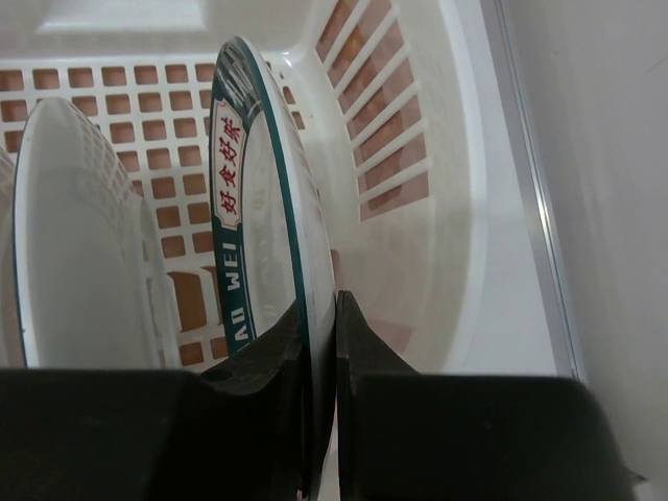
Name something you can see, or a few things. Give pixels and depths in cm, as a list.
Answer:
- dish rack (418, 146): 23.5 cm
- green-rimmed plate (273, 209): 19.9 cm

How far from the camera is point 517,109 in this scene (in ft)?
1.40

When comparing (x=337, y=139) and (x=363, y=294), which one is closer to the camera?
(x=363, y=294)

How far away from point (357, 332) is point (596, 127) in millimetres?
401

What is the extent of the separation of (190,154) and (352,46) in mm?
142

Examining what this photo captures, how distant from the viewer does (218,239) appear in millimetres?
254

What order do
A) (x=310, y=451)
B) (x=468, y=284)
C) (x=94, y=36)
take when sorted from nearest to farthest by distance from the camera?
1. (x=310, y=451)
2. (x=468, y=284)
3. (x=94, y=36)

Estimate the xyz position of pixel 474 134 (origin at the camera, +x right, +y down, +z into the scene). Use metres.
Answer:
(0.063, -0.055, 0.198)

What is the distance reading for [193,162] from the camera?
0.31 m

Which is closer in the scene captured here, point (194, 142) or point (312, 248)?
point (312, 248)

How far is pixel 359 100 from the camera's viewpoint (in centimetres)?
29.0

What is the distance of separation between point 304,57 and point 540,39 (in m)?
0.27

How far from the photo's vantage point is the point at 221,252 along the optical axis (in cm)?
25.2

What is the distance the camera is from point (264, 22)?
0.30 meters

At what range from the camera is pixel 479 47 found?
0.40 meters

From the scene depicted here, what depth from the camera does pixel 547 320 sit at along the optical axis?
0.40 metres

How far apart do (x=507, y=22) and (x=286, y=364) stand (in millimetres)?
482

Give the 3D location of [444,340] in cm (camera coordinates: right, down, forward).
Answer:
(4.7, 4.3, 19.0)
